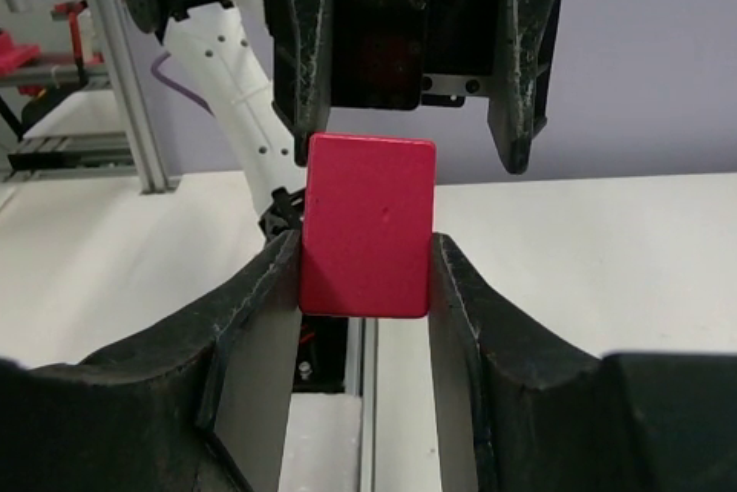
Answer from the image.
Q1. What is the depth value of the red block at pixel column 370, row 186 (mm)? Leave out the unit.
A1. 141

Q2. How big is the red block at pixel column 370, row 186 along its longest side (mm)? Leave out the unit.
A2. 42

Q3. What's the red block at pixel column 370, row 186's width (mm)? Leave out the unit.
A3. 30

